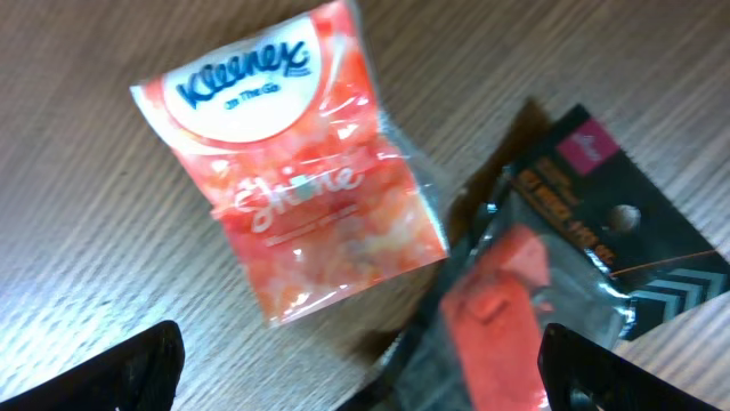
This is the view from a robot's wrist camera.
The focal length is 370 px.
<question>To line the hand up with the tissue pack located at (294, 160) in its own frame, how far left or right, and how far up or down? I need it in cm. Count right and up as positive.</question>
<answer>[-1.6, 4.4]</answer>
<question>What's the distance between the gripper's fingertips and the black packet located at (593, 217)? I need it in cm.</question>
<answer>8.5</answer>
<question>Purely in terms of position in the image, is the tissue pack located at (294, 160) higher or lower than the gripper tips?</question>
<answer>higher</answer>
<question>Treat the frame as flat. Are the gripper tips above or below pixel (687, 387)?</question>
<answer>above</answer>
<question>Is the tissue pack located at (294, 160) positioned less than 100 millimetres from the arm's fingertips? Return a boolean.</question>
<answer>true</answer>
